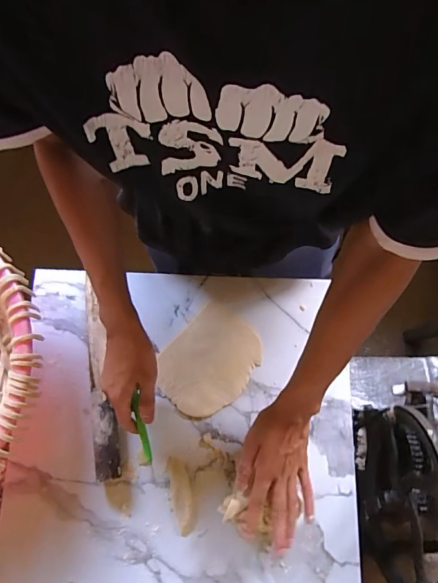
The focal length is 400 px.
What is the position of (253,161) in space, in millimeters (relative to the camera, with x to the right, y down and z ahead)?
(29, -108, 337)

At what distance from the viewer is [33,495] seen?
526 mm

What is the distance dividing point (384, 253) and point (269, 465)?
0.967 ft

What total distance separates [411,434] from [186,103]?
53.1 cm

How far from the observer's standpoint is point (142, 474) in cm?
54.2

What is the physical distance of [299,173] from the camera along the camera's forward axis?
34.8 centimetres

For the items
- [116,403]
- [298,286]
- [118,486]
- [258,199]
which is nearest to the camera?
[258,199]

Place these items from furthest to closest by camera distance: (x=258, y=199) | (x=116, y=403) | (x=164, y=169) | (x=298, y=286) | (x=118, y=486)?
(x=298, y=286), (x=118, y=486), (x=116, y=403), (x=258, y=199), (x=164, y=169)

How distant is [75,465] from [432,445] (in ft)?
1.55

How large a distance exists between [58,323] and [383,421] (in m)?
0.53

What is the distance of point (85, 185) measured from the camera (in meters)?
0.45

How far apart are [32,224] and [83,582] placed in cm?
183.7

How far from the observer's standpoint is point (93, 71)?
0.28 meters

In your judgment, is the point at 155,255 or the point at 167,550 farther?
the point at 155,255

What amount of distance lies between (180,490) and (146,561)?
0.335ft

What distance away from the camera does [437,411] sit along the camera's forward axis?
0.58 meters

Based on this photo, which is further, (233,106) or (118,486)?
(118,486)

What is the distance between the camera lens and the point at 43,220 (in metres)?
2.05

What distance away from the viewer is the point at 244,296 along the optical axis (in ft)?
2.05

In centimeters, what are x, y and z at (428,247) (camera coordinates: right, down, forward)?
(18.2, -3.8, 35.3)

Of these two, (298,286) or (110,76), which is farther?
(298,286)

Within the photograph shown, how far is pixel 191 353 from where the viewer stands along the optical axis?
1.948 feet

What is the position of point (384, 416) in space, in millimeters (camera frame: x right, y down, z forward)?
(258, 196, 612)
